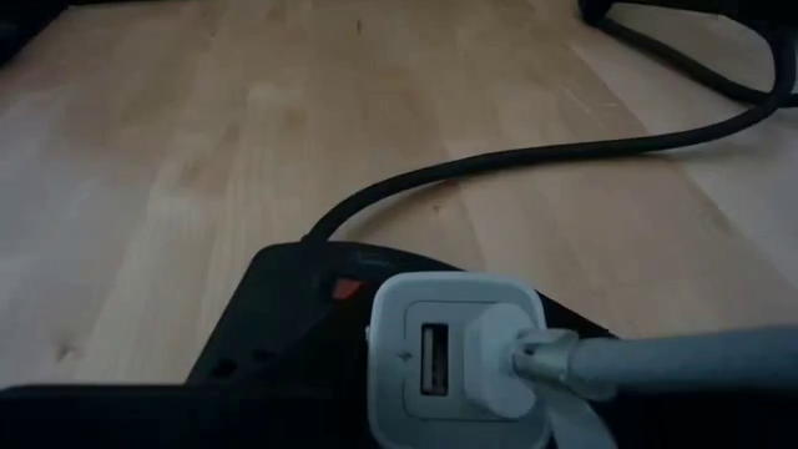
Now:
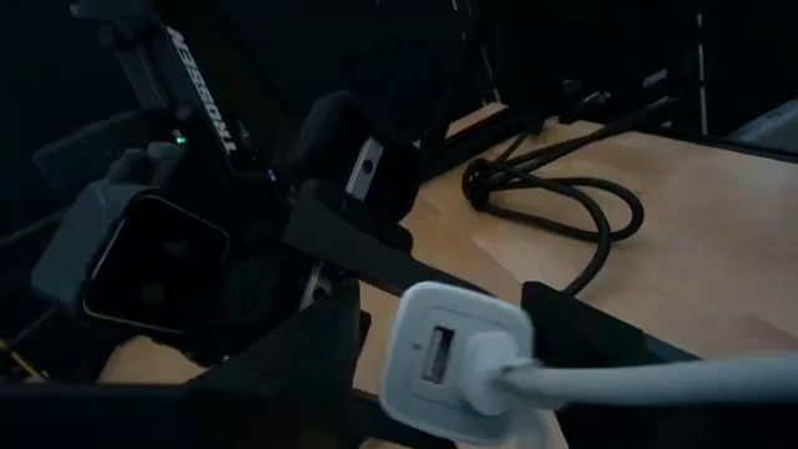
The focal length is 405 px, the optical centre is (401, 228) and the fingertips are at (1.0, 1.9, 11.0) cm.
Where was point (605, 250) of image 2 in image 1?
[760, 116]
